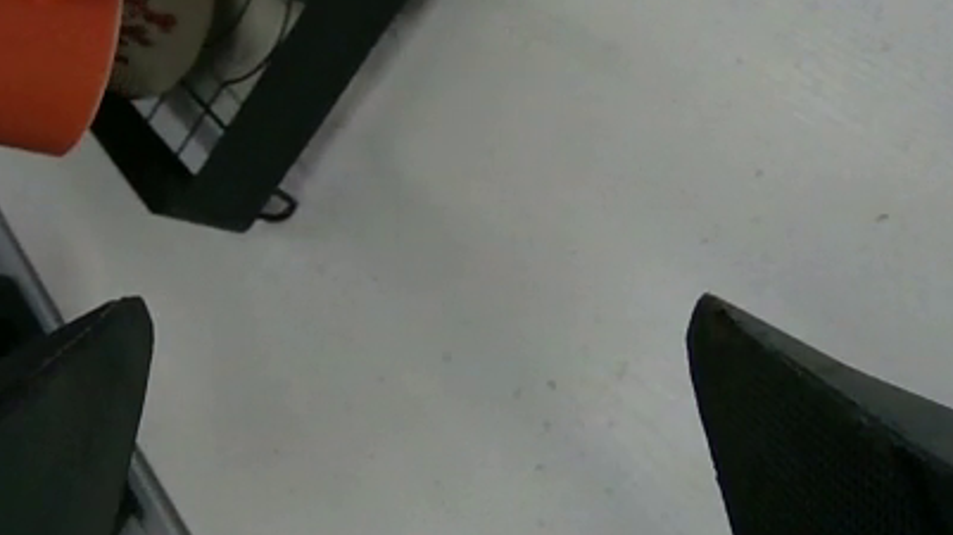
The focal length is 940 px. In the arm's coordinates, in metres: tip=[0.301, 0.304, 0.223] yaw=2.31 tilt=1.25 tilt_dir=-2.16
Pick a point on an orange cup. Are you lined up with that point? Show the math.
Orange cup: at (15, 65)
Going straight down, the gripper lands at: (787, 380)
Offset right in the picture ~ -0.179 m
Offset up in the picture ~ 0.096 m
Picture right, in the arm's axes = (cos(yaw), sin(yaw)) = (cos(2.31), sin(2.31)) = (-0.674, 0.739)
Picture up, in the arm's axes = (-sin(yaw), cos(yaw)) = (-0.739, -0.674)
Move = offset right * picture right + offset up * picture up = -0.179 * (-0.674, 0.739) + 0.096 * (-0.739, -0.674) = (0.050, -0.197) m
New position = tip + move = (0.301, 0.304) + (0.050, -0.197) = (0.351, 0.107) m
Length of the move = sqrt(0.050**2 + (-0.197)**2) = 0.203 m
Lined up (within 0.02 m)? 0.203 >= 0.02, so no
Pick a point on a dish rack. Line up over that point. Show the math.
Dish rack: at (274, 72)
Going straight down, the gripper lands at: (787, 380)
Offset right in the picture ~ -0.178 m
Offset up in the picture ~ 0.133 m
Picture right, in the arm's axes = (cos(yaw), sin(yaw)) = (cos(2.31), sin(2.31)) = (-0.674, 0.739)
Picture up, in the arm's axes = (-sin(yaw), cos(yaw)) = (-0.739, -0.674)
Move = offset right * picture right + offset up * picture up = -0.178 * (-0.674, 0.739) + 0.133 * (-0.739, -0.674) = (0.022, -0.221) m
New position = tip + move = (0.301, 0.304) + (0.022, -0.221) = (0.323, 0.083) m
Length of the move = sqrt(0.022**2 + (-0.221)**2) = 0.222 m
Lined up before moving (within 0.02 m)? 0.222 >= 0.02, so no
